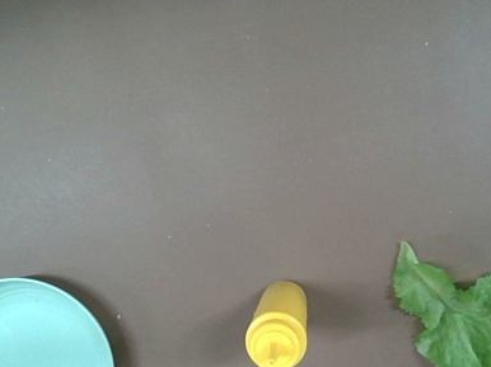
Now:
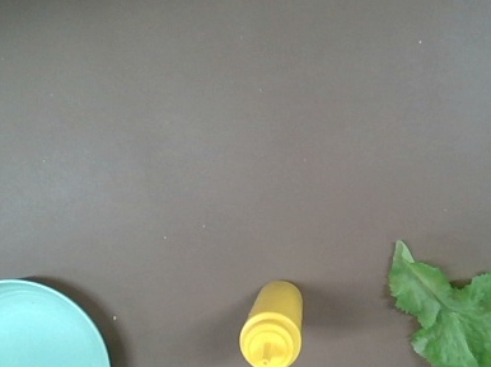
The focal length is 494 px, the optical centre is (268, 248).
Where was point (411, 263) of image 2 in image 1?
[415, 264]
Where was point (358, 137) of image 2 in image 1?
[363, 138]
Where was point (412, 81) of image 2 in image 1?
[418, 83]
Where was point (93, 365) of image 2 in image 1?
[97, 363]
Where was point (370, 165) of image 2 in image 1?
[376, 166]
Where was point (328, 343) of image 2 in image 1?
[333, 343]
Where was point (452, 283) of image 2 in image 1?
[456, 285]
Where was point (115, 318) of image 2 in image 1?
[119, 316]
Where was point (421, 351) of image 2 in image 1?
[425, 352]
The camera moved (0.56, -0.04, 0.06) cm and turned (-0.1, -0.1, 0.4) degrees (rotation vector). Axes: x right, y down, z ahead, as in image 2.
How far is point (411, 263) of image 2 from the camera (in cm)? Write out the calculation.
In image 1: (415, 264)
Lens distortion: small
With the camera's turn undone = (415, 264) rotated by (0.1, 0.1, -0.4) degrees = (416, 262)
Disparity in x = 416 - 411 = 5 px, too small to triangulate
Depth by eye ≈ 49.3 cm
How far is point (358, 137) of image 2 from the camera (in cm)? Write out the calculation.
In image 1: (363, 138)
Lens distortion: small
With the camera's turn undone = (363, 138) rotated by (0.1, 0.1, -0.4) degrees = (363, 136)
Disparity in x = 363 - 358 = 5 px, too small to triangulate
Depth by eye ≈ 48.6 cm
